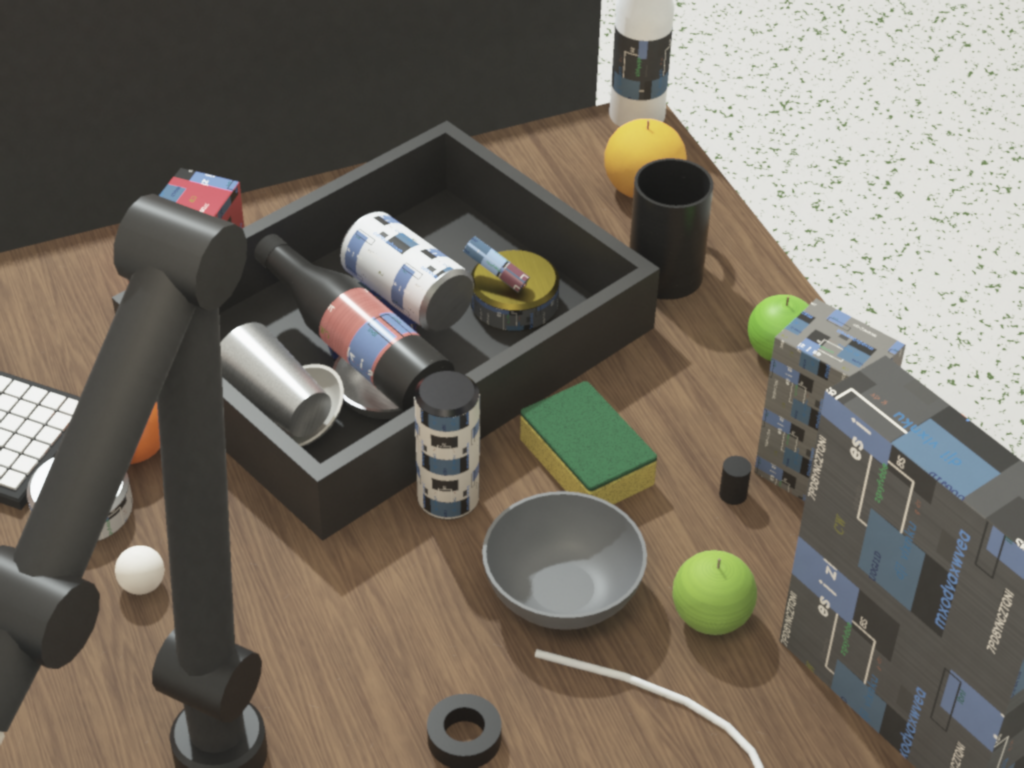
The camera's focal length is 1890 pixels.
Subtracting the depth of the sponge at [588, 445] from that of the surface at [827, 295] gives 1.34 m.
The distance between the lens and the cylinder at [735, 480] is 1.62 m.
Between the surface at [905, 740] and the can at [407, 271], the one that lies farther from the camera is the can at [407, 271].
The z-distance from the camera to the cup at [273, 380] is 1.64 m.
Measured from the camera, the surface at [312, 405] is 1.63 m away.
